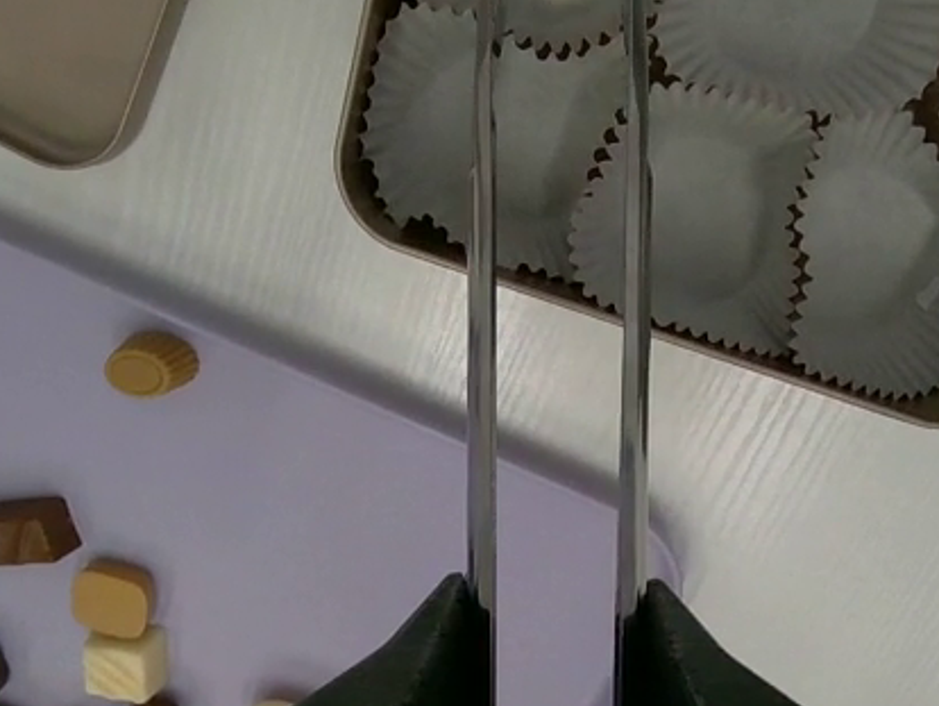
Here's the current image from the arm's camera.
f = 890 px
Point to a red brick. I can't tell, because I don't see any red brick.
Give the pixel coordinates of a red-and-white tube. I don't see a red-and-white tube.
Give the pixel coordinates of a white paper cup. <720, 191>
